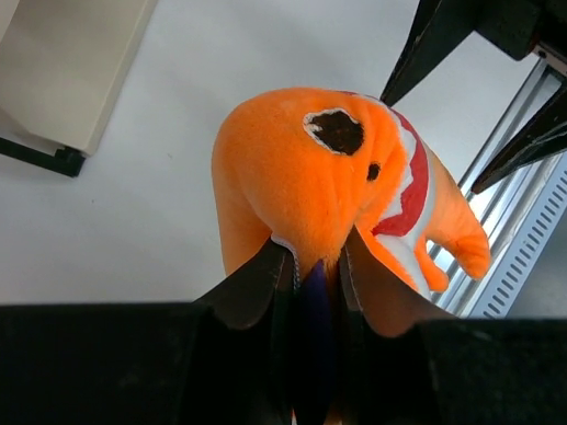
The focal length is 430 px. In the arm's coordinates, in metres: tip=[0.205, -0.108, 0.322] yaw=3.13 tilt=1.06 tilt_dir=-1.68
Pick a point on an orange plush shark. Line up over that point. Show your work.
Orange plush shark: pixel (314, 163)
Where the gripper would land: (265, 247)
Gap right in the image ≈ -0.005 m, after correcting for the viewing angle (in raw pixels, the point is right of the landing spot)
Gap up in the image ≈ 0.017 m
Image right, in the arm's axes = (cos(yaw), sin(yaw)) = (cos(3.13), sin(3.13)) = (-1.000, 0.012)
Image up, in the arm's axes = (-sin(yaw), cos(yaw)) = (-0.012, -1.000)
Move = gap right × image right + gap up × image up = -0.005 × (-1.000, 0.012) + 0.017 × (-0.012, -1.000) = (0.005, -0.017) m
Target = tip + move = (0.205, -0.108) + (0.005, -0.017) = (0.210, -0.125) m
Distance to move = √(0.005² + (-0.017)²) = 0.018 m
Lined up already (within 0.02 m)? 0.018 < 0.02, so yes
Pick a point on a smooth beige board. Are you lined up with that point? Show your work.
Smooth beige board: pixel (72, 37)
Where the gripper would land: (265, 247)
Gap right in the image ≈ -0.195 m
Gap up in the image ≈ 0.200 m
Image right, in the arm's axes = (cos(yaw), sin(yaw)) = (cos(3.13), sin(3.13)) = (-1.000, 0.012)
Image up, in the arm's axes = (-sin(yaw), cos(yaw)) = (-0.012, -1.000)
Move = gap right × image right + gap up × image up = -0.195 × (-1.000, 0.012) + 0.200 × (-0.012, -1.000) = (0.193, -0.202) m
Target = tip + move = (0.205, -0.108) + (0.193, -0.202) = (0.398, -0.310) m
Distance to move = √(0.193² + (-0.202)²) = 0.279 m
Lined up (within 0.02 m)? 0.279 ≥ 0.02, so no
